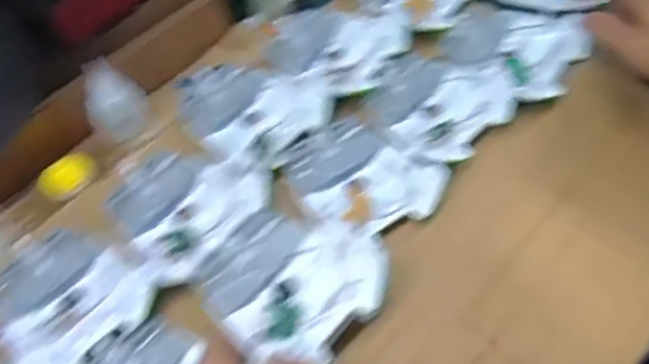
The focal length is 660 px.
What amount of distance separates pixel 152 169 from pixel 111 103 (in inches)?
2.54

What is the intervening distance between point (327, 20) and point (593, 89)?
0.239 metres

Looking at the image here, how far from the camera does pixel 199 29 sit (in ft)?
1.983

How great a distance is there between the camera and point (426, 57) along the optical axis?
57.9 centimetres

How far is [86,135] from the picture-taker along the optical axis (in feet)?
1.788

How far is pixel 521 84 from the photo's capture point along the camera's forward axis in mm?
539

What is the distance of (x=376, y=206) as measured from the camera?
1.594 feet

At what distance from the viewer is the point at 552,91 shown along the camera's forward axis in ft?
1.748

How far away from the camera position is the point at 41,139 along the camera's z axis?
53.0 centimetres

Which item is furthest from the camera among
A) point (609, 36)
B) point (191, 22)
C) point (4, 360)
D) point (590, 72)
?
point (191, 22)

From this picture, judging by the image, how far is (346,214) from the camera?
1.581ft

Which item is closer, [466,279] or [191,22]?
[466,279]

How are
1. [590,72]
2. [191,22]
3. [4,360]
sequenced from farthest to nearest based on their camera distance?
[191,22] > [590,72] > [4,360]

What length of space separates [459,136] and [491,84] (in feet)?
0.187

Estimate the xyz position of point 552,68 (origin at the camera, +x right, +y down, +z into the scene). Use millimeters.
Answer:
(192, -96, 548)

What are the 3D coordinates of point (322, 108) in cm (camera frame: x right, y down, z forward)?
(-0.1, -5.8, 52.8)

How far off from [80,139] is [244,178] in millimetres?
146

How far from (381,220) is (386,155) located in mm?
57

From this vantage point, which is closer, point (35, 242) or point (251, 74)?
point (35, 242)

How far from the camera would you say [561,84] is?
1.792ft

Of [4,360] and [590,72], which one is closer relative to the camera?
[4,360]

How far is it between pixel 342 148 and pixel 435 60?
0.118 m

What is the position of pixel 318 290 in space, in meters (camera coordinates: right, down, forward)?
(-0.003, 0.071, 0.433)
